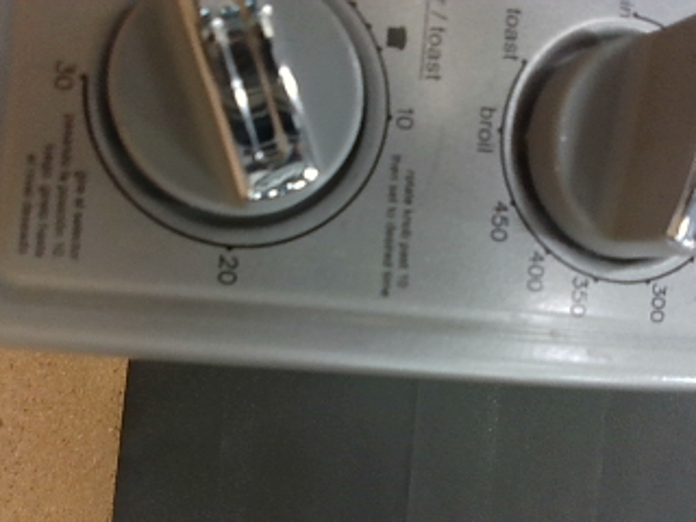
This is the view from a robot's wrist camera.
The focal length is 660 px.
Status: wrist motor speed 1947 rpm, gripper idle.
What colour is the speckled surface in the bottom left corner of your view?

The speckled surface is tan.

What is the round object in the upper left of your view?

It is a timer knob with a shiny metallic grip.

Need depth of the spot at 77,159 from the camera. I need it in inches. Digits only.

3.7

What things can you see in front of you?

I can see a silver toaster oven panel with two knobs and printed markings, a dark grey surface and a patch of speckled tan surface.

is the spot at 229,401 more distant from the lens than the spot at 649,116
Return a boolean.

True

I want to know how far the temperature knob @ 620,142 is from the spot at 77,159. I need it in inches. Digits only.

3.1

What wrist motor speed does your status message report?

1947 rpm

